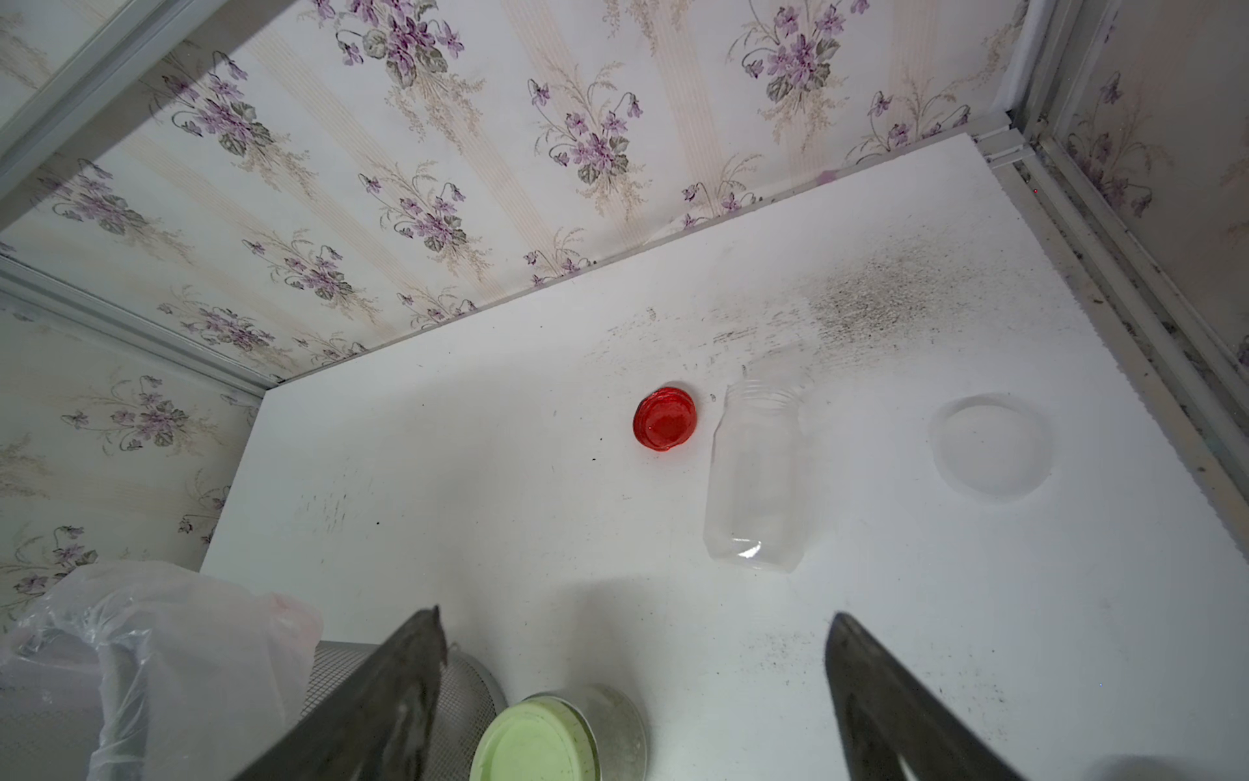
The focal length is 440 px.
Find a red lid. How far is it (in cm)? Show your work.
Pixel: (665, 418)
Edge pixels: (634, 434), (694, 404)
Size in the image = √((694 - 634)² + (434 - 404)²) = 67 px
Physical size ≈ 6.5 cm
Distance = focal length · physical size / size in the image = 440 · 6.5 / 67 = 42.7 cm
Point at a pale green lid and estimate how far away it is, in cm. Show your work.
Pixel: (535, 744)
Edge pixels: (482, 738), (591, 738)
Size in the image = 591 - 482 = 109 px
Physical size ≈ 7.0 cm
Distance = focal length · physical size / size in the image = 440 · 7.0 / 109 = 28.3 cm
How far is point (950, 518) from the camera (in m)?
0.318
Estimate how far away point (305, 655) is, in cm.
26.0
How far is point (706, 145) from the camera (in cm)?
49.3
